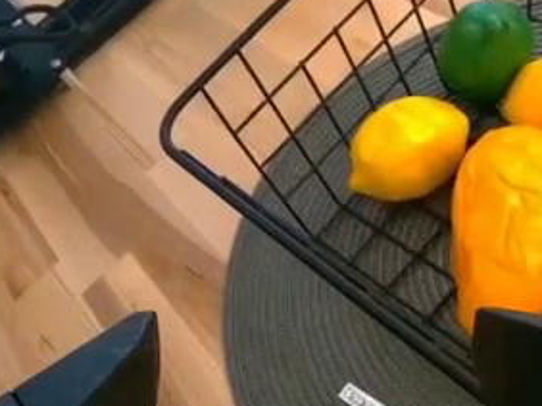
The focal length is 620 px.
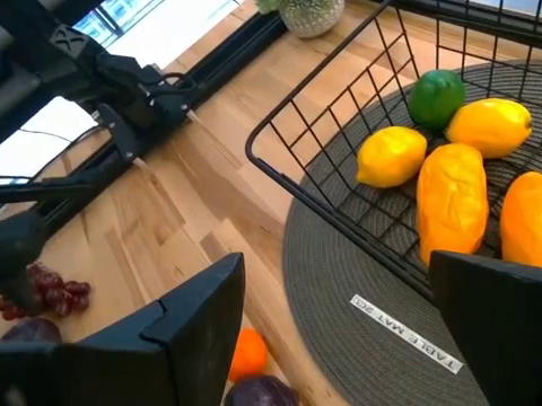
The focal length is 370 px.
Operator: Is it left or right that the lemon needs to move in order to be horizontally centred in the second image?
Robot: left
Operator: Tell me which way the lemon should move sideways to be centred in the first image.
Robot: left
